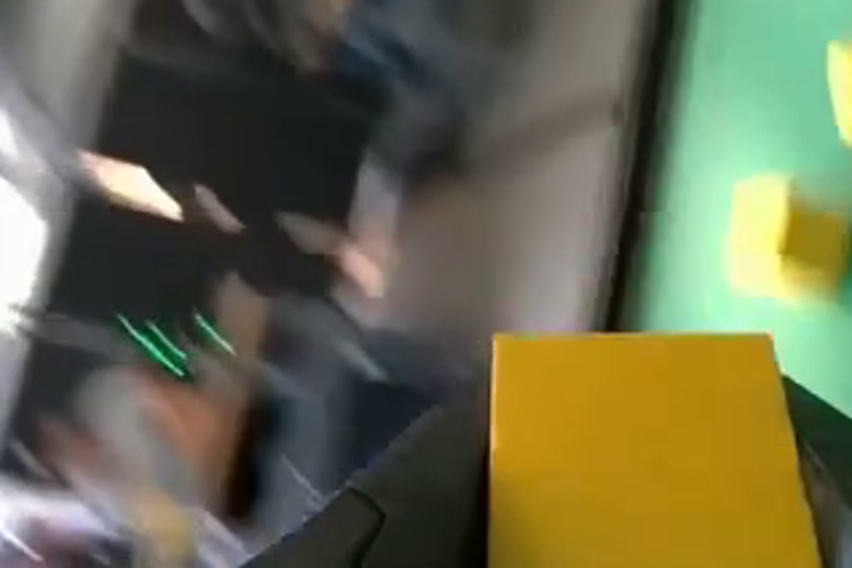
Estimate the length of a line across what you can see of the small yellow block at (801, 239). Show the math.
Physical size ≈ 4.1 cm
Opposite edges: (731, 230), (848, 246)
Size in the image = √((848 − 731)² + (246 − 230)²) = 118 px
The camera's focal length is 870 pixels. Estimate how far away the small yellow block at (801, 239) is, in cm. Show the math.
Distance = focal length × physical size ÷ size in the image = 870 × 4.1 ÷ 118 = 30.2 cm
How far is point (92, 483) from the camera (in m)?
3.418
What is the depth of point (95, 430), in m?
3.421
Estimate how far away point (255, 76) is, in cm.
360.6
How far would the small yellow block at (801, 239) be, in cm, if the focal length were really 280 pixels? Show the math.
Distance = focal length × physical size ÷ size in the image = 280 × 4.1 ÷ 118 = 9.7 cm
